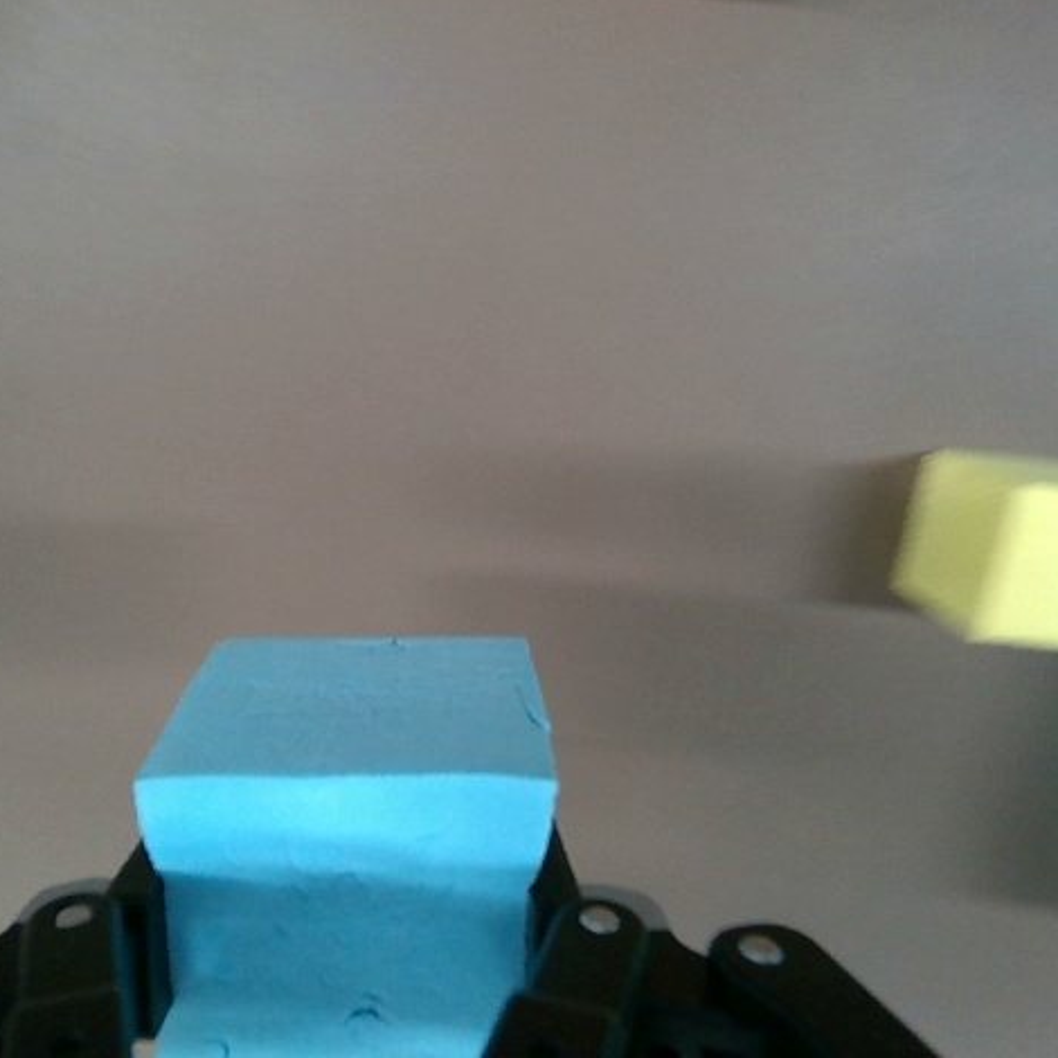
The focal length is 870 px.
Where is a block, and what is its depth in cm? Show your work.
Pixel: (350, 793)
Edge pixels: (149, 847), (545, 847)
Apparent size = 545 - 149 = 396 px
Real size ~ 5.9 cm
Distance = focal length * real size / apparent size = 870 * 5.9 / 396 = 13.0 cm
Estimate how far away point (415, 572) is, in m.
0.375
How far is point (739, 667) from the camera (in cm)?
38.6
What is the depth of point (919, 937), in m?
0.424
